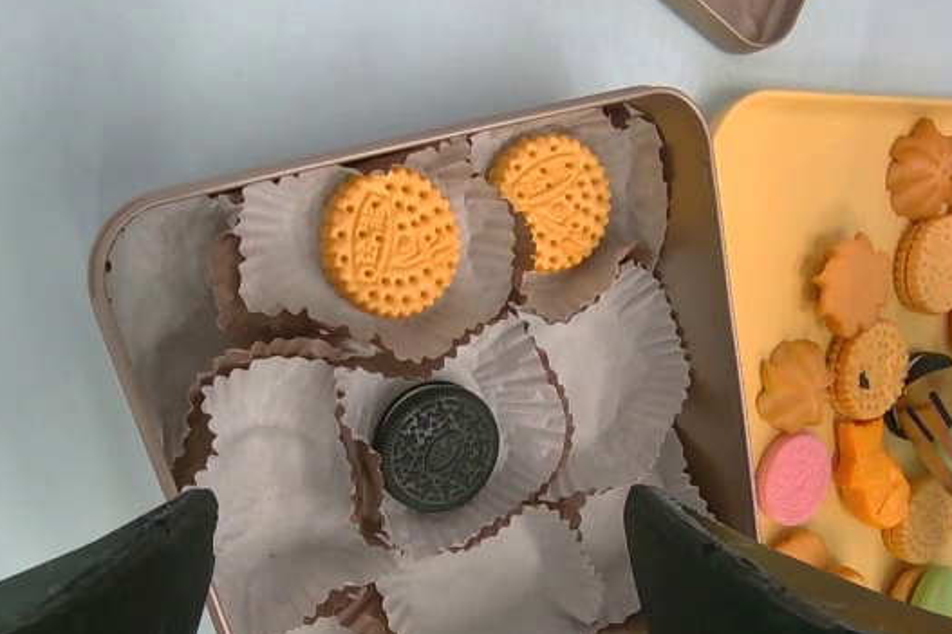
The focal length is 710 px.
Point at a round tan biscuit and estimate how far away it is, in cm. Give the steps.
Pixel: (391, 233)
Edges: (390, 170), (390, 317)
Size in the image = 317 − 170 = 147 px
Actual size ≈ 4.5 cm
Depth = focal length × actual size ÷ size in the image = 710 × 4.5 ÷ 147 = 21.7 cm
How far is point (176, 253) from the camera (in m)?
0.206
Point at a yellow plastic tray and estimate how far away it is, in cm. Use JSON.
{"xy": [804, 159], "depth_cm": 30.6}
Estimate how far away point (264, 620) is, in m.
0.216
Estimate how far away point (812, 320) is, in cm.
32.4
